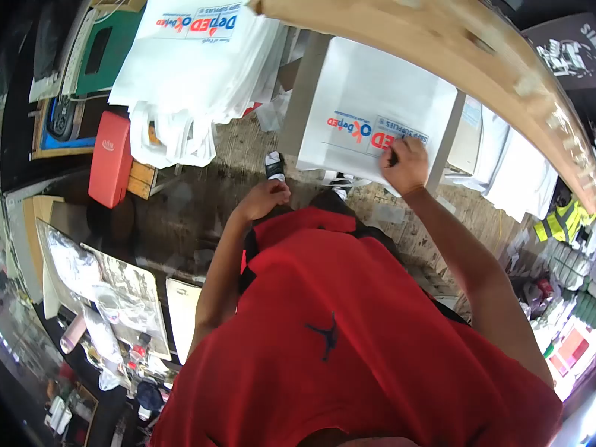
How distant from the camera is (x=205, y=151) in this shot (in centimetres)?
47.4

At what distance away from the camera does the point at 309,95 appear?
392mm

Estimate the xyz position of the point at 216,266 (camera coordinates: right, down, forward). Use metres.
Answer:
(-0.158, 0.083, 0.420)

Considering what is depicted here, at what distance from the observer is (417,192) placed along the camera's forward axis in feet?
1.308

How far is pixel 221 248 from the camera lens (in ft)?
1.407

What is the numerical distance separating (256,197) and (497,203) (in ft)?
2.778

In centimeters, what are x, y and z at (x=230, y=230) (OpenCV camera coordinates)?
(-13.1, 1.4, 43.6)

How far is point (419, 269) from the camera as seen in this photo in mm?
1527

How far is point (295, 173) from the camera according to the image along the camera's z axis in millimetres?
1323

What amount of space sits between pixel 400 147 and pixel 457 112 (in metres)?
0.189

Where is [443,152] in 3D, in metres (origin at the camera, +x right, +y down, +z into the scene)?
(0.326, -0.161, 0.428)

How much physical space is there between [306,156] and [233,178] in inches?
37.45

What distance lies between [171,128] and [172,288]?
0.509 m

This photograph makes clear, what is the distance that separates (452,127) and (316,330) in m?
0.491

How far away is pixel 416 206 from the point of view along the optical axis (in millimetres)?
403

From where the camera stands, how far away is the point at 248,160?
1.273 m

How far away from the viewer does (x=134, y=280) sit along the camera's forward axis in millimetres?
648

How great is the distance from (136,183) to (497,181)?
4.995 feet
